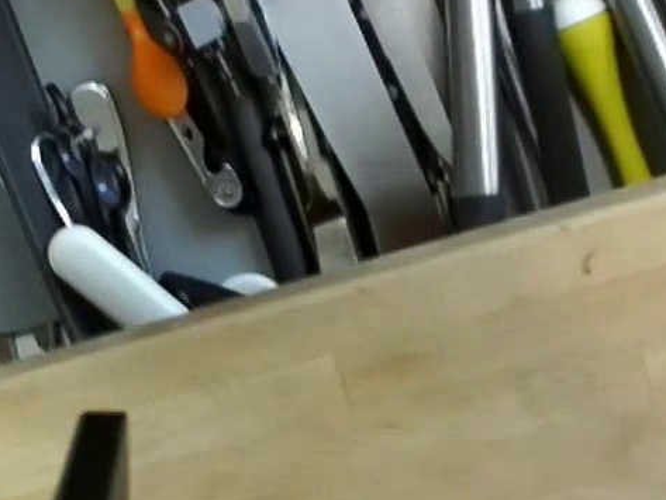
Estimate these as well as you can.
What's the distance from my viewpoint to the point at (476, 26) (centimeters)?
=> 48.0 centimeters.
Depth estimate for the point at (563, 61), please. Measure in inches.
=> 19.6 inches.
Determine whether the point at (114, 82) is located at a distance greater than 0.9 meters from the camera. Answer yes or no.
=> No.
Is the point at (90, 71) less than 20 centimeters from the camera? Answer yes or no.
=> No.
